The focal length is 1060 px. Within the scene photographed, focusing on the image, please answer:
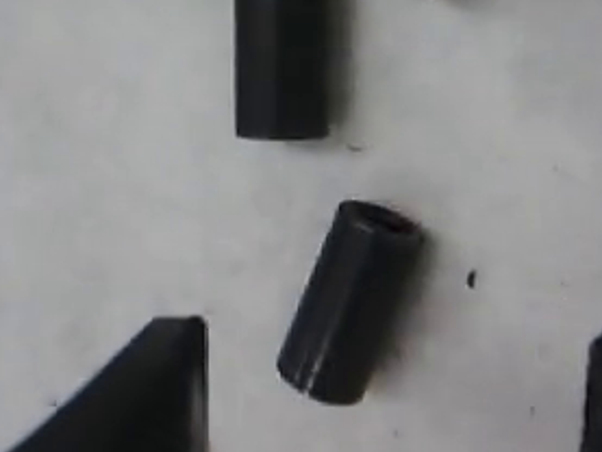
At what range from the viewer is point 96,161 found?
0.225 metres

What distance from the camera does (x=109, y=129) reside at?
22.3cm

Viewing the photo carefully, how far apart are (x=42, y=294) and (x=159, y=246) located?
0.029 m

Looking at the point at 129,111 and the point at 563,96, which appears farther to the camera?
the point at 129,111

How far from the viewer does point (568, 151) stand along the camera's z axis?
0.191m

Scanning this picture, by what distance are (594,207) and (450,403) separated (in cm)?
4.6

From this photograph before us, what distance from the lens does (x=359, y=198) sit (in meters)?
0.206

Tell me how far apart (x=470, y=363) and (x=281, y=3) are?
76 mm

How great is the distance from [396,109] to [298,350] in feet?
0.159

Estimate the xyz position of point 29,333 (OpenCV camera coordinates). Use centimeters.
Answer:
(-5.7, 2.2, 23.5)

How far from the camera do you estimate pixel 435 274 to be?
7.97 inches

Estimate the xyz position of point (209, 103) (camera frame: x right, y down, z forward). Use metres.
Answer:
(-0.018, -0.025, 0.215)

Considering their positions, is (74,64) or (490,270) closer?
(490,270)

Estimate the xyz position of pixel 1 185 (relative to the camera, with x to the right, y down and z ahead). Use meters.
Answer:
(-0.063, -0.009, 0.233)

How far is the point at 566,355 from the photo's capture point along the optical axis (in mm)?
196

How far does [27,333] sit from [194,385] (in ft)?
0.420

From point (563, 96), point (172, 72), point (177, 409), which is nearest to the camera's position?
point (177, 409)

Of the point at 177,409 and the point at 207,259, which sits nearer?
the point at 177,409

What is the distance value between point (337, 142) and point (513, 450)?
67 millimetres

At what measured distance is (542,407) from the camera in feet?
0.651

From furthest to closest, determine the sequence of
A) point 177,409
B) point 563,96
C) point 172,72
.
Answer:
point 172,72, point 563,96, point 177,409

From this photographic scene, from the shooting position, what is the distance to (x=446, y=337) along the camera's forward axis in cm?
20.3

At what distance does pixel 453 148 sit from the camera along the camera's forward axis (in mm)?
199
